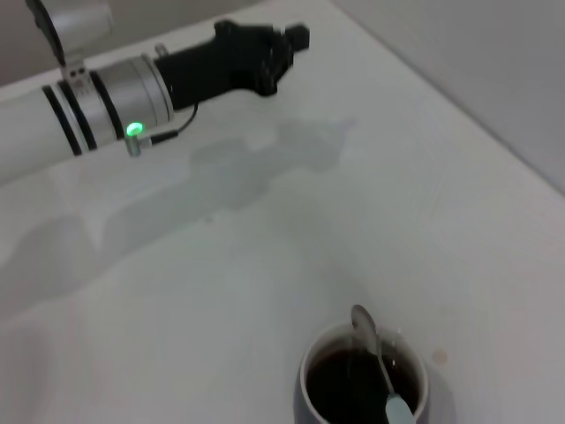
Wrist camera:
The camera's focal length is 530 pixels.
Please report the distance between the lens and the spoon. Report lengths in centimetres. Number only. 36.6
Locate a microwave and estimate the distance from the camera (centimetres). microwave not visible
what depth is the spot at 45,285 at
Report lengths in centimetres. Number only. 49.1
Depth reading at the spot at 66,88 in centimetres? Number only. 42.0
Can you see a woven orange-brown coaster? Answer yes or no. no
